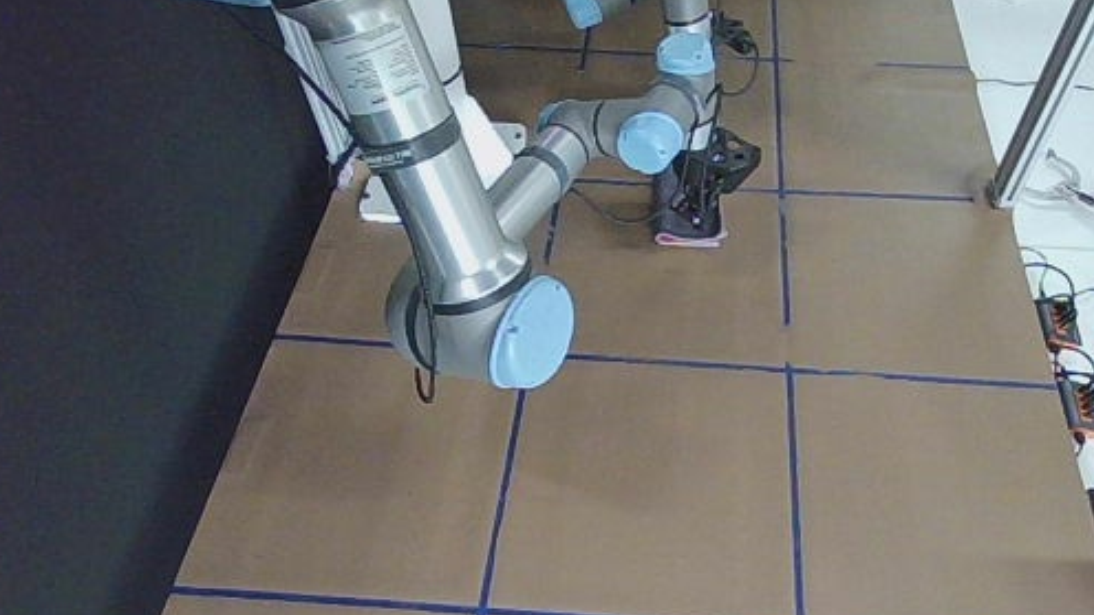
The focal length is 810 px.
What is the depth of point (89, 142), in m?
0.927
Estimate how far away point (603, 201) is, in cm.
144.5
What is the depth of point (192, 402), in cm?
123.4
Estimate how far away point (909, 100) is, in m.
1.622
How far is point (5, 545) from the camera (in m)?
0.866
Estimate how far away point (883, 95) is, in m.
1.623
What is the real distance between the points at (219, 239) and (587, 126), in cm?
61.6
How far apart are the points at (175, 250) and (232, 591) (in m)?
0.477
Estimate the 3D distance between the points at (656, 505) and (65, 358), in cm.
72.5
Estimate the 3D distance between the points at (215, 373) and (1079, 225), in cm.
156.9
